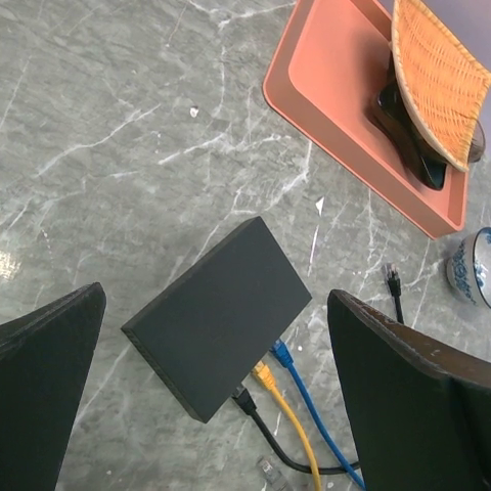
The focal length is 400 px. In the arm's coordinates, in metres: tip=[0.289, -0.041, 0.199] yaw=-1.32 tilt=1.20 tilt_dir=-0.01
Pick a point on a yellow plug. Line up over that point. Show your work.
Yellow plug: pixel (262, 372)
Spot straight below the gripper: (83, 318)
Gap right in the image ~ 0.159 m
Gap up in the image ~ -0.042 m
Image right, in the arm's axes = (cos(yaw), sin(yaw)) = (cos(-1.32), sin(-1.32)) = (0.248, -0.969)
Image up, in the arm's axes = (-sin(yaw), cos(yaw)) = (0.969, 0.248)
Move = gap right * image right + gap up * image up = 0.159 * (0.248, -0.969) + (-0.042) * (0.969, 0.248) = (-0.001, -0.164) m
New position = tip + move = (0.289, -0.041) + (-0.001, -0.164) = (0.288, -0.205) m
Length of the move = sqrt((-0.001)**2 + (-0.164)**2) = 0.164 m
Lined up to begin with (within 0.02 m)? 0.164 >= 0.02, so no
